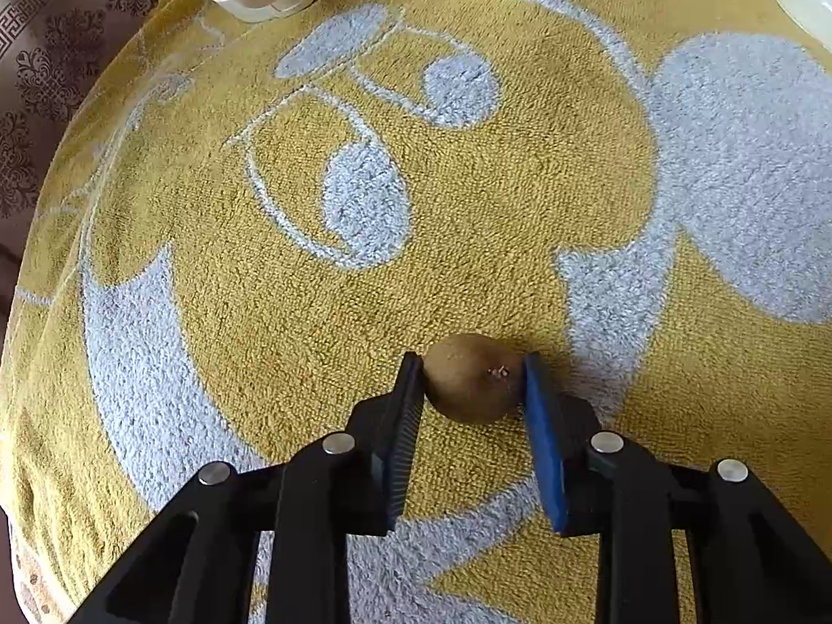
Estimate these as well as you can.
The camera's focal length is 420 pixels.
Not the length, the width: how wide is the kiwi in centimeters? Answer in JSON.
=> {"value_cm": 2.7}
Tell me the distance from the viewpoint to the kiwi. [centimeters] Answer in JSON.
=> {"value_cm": 11.0}
